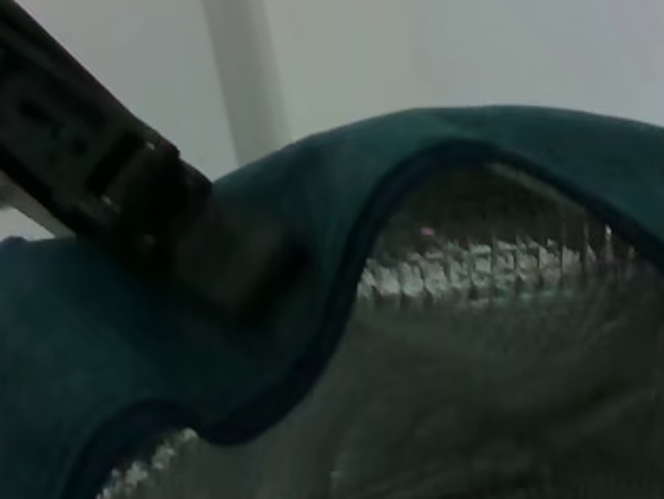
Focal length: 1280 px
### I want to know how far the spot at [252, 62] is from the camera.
roughly 118.0 cm

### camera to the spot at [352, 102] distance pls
roughly 98.9 cm

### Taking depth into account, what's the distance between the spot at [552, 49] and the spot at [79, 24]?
roughly 63.3 cm

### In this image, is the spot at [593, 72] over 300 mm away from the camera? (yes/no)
yes

